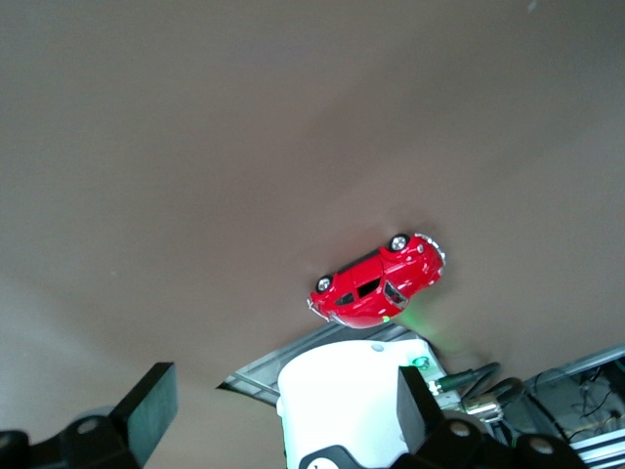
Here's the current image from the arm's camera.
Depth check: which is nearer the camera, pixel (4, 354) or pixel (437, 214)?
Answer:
pixel (437, 214)
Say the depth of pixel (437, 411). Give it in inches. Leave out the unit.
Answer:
4.6
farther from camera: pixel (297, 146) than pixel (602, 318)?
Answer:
nope
